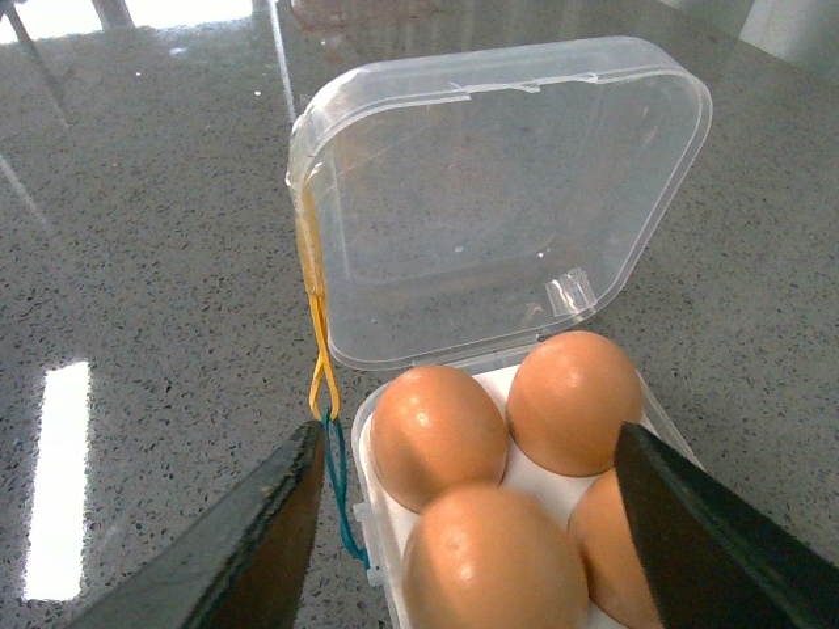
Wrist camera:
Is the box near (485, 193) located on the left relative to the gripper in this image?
No.
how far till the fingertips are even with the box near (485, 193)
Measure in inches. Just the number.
2.7
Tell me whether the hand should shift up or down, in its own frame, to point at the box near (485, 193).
up
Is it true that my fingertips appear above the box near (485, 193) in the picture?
No.
